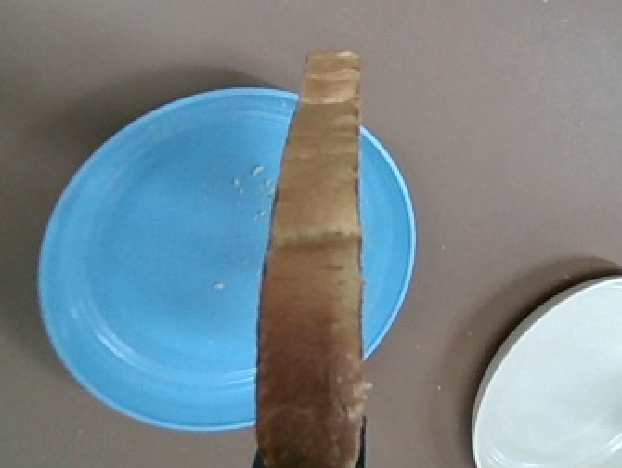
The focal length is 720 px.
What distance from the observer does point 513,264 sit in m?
0.480

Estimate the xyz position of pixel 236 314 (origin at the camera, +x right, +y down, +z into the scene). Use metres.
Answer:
(-0.042, 0.045, 0.420)

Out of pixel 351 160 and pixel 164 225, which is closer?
pixel 351 160

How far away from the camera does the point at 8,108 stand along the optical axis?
340mm

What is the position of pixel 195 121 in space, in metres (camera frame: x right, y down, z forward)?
(-0.056, -0.055, 0.353)

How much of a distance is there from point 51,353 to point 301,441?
317 mm

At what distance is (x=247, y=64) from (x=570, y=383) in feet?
1.156

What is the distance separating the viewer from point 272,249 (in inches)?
4.80

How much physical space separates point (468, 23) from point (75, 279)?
0.252 meters

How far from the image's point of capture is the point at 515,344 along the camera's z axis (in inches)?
18.87

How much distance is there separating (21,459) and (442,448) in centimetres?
28.1

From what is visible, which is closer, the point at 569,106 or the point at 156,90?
the point at 156,90

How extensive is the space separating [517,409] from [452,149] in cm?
22.1

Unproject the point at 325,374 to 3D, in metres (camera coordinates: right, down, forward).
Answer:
(0.002, 0.021, 0.109)

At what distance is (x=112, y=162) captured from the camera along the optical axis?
35.0 centimetres

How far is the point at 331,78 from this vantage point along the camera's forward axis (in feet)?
0.538

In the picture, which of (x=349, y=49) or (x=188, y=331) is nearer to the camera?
(x=349, y=49)

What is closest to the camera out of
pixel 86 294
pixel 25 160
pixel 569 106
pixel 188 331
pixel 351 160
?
pixel 351 160

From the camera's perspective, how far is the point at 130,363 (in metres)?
0.402

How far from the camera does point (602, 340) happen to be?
535 mm

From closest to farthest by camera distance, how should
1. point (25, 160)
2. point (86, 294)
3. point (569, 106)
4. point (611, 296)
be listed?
point (25, 160), point (86, 294), point (569, 106), point (611, 296)

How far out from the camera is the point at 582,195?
0.475 metres

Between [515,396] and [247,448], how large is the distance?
0.198 metres
